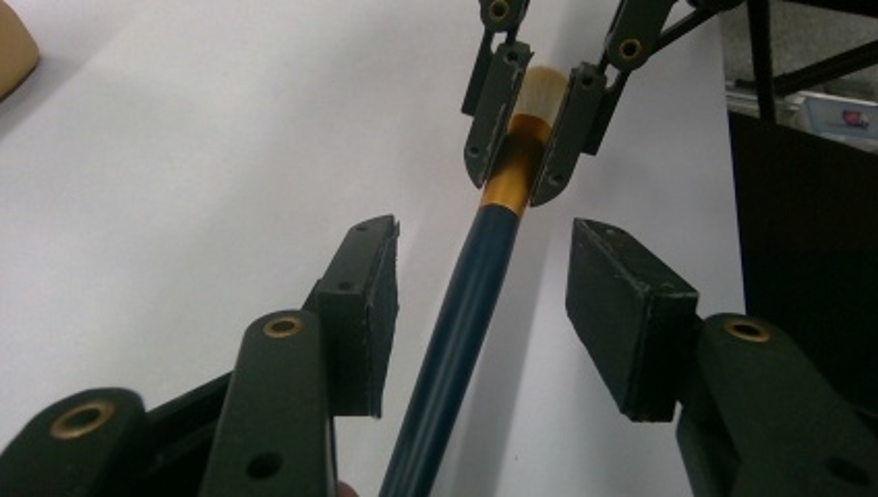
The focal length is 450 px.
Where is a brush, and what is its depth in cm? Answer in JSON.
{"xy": [485, 253], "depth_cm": 10.1}
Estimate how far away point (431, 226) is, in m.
0.174
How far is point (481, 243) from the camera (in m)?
0.103
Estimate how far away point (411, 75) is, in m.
0.216
